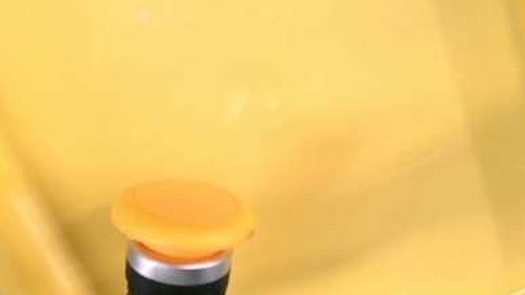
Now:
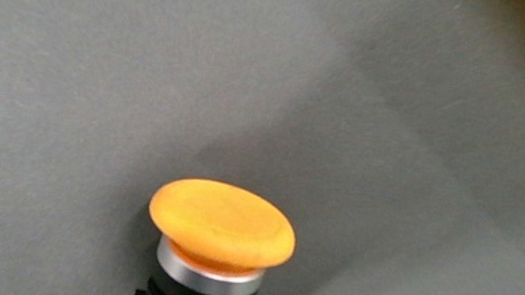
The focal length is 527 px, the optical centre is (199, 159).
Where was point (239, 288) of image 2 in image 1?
moved
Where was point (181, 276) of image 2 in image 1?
moved
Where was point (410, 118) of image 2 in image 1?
out of view
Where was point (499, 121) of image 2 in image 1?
out of view
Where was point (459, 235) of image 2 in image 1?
out of view
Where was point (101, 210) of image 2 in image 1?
out of view
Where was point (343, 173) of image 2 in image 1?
out of view
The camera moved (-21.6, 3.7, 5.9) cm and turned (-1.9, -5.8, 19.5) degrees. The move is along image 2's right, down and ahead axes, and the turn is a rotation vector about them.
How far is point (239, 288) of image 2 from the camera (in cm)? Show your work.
Match in image 1: it moved, so can't triangulate
Depth ~ 13.3 cm
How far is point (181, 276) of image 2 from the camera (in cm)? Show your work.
Match in image 1: it moved, so can't triangulate
Depth ~ 13.2 cm
